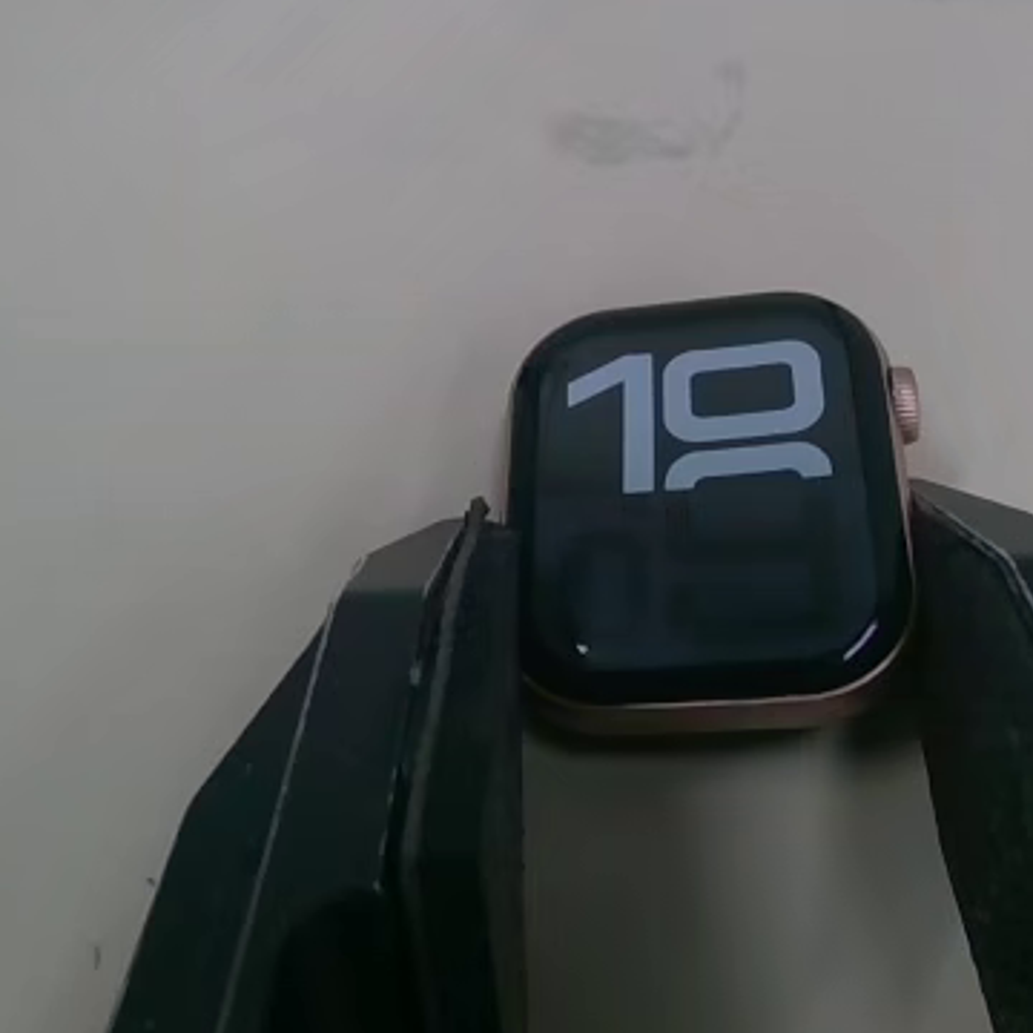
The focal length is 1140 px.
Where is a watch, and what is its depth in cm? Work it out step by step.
Location: (704, 503)
Opposite edges: (705, 302), (725, 729)
Apparent size = √((725 - 705)² + (729 - 302)²) = 427 px
Actual size ≈ 3.7 cm
Depth = focal length · actual size / apparent size = 1140 · 3.7 / 427 = 9.9 cm
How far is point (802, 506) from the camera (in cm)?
9.0
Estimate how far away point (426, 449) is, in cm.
10.6
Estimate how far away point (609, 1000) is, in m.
0.081
